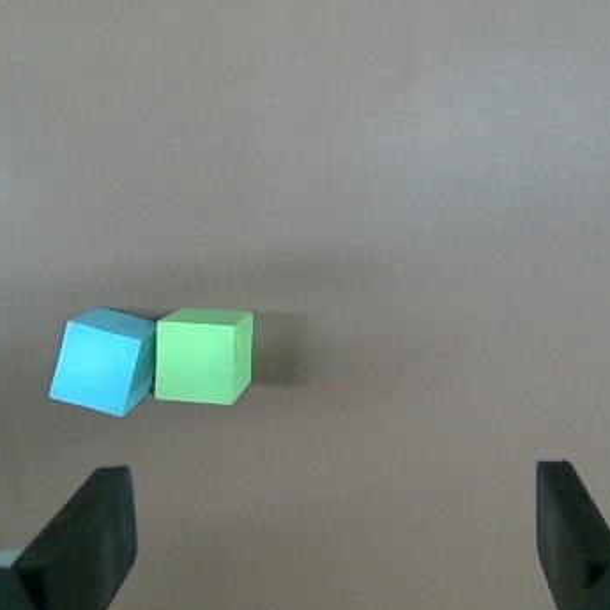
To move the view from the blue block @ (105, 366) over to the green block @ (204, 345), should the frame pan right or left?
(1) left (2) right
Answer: 2
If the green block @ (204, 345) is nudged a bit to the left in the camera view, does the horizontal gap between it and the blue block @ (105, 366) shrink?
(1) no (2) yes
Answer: 2
